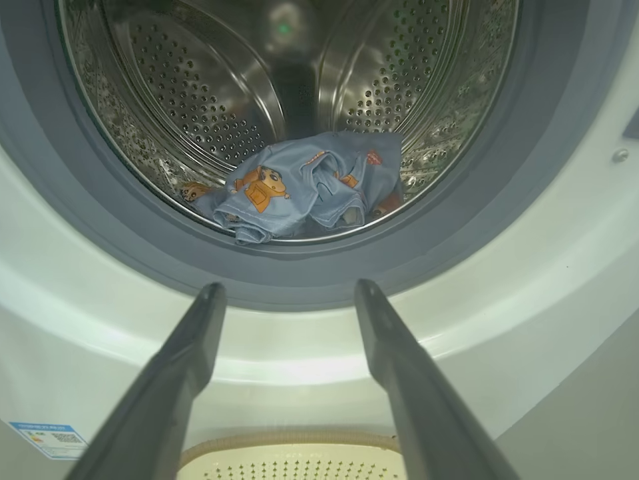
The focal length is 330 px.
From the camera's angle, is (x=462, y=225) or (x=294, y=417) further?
(x=294, y=417)

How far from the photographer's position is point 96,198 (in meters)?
0.187

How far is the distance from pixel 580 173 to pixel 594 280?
8.4 centimetres

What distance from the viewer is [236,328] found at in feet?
0.844

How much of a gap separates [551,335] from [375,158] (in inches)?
8.02

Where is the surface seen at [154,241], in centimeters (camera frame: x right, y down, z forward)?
(-11.1, 0.1, 21.4)

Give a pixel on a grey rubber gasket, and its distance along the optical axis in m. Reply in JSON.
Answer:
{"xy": [73, 220], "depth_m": 0.177}

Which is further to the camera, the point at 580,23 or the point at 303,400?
the point at 303,400

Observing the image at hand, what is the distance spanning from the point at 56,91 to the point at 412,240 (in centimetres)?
23.7

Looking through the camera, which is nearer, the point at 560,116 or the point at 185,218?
the point at 560,116

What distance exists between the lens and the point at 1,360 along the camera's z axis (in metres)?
0.237

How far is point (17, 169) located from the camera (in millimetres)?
152

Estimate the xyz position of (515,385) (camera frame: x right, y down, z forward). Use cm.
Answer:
(18.1, 13.4, 31.5)

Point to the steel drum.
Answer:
[192,100]

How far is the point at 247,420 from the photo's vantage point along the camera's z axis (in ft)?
1.053

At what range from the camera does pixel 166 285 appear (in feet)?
0.718

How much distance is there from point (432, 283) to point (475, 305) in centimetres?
4.3

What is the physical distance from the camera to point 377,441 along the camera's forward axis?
1.103ft

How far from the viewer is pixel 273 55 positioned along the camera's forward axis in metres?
0.444
